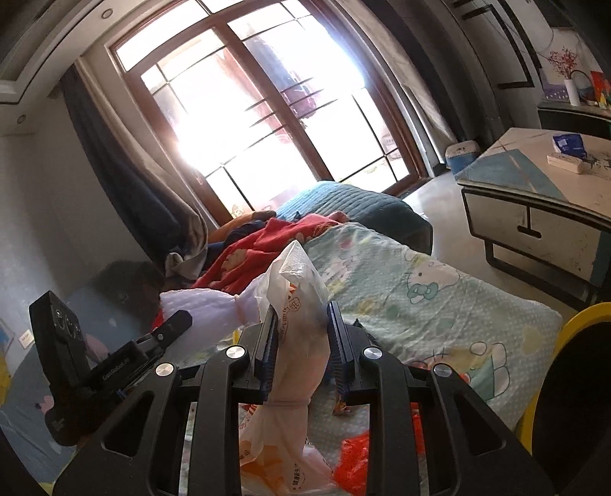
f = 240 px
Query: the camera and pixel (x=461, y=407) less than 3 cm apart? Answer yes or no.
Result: No
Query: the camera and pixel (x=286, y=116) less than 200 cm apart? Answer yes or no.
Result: Yes
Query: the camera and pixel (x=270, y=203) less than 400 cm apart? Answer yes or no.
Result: Yes
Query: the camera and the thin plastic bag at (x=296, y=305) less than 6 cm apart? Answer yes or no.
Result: No
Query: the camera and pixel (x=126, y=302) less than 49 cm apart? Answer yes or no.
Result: No
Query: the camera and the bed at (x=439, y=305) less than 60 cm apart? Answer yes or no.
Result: Yes
